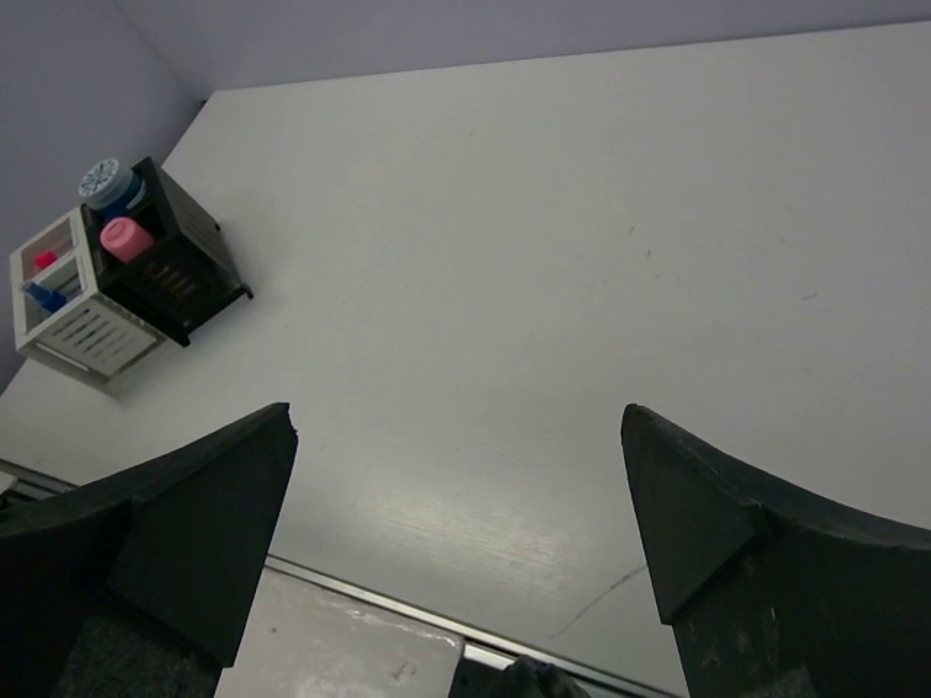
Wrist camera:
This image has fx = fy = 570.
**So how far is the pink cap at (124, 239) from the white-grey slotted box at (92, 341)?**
5.3 inches

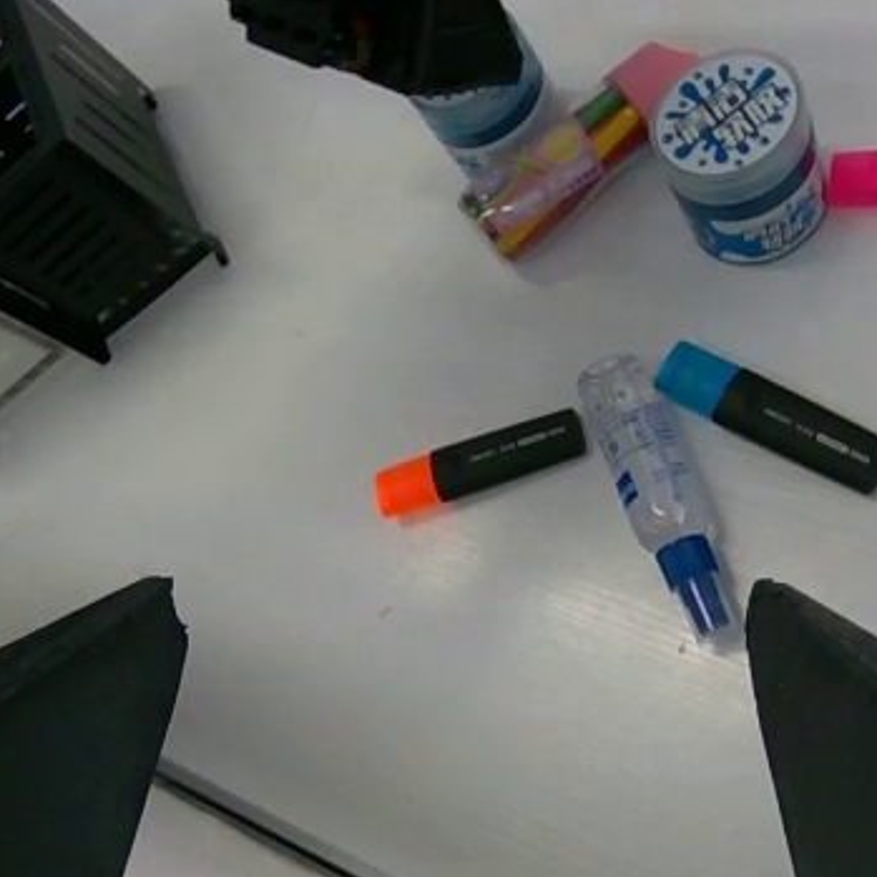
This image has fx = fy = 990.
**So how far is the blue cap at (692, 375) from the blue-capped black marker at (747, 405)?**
1.1 inches

